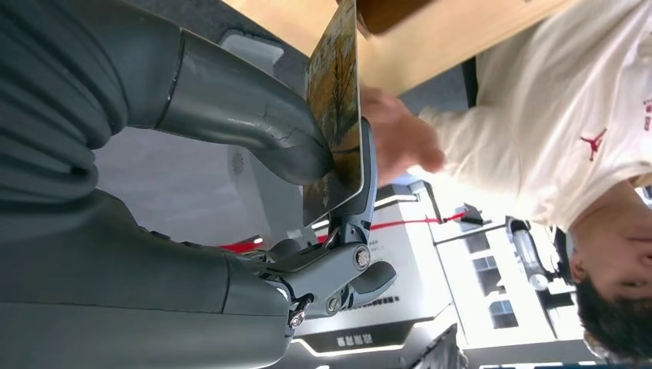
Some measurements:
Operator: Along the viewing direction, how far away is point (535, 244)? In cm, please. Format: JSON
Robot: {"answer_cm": 150.1}
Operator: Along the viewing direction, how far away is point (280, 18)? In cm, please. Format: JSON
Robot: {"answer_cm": 30.4}
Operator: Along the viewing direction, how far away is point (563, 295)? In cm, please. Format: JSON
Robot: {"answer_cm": 384.0}
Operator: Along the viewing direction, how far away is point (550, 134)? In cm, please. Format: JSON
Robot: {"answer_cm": 55.9}
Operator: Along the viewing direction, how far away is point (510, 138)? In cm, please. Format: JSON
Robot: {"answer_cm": 59.1}
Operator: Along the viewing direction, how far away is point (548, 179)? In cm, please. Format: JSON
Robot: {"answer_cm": 58.3}
